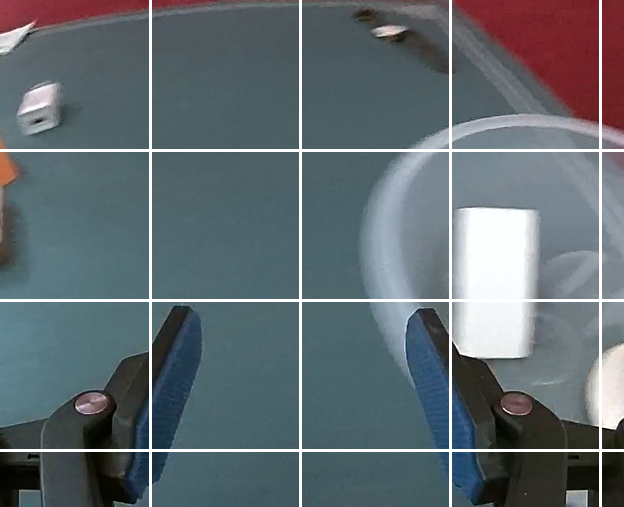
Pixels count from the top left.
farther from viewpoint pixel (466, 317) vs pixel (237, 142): pixel (237, 142)
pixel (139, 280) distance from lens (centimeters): 19.9
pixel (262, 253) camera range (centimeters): 21.2
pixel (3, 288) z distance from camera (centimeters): 19.1
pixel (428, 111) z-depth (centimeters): 31.2
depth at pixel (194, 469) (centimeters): 13.8
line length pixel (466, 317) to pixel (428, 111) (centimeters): 19.4
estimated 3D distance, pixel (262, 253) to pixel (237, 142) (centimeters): 10.5
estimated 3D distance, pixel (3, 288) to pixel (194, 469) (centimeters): 14.0
